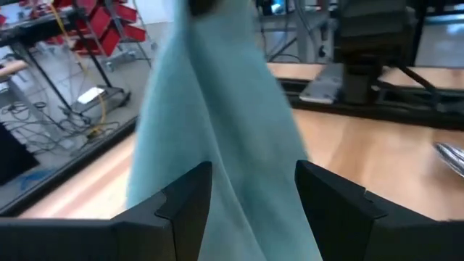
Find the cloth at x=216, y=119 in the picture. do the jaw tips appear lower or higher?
lower

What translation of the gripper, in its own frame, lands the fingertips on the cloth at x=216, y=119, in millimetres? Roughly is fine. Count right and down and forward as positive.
(-19, -21, 17)

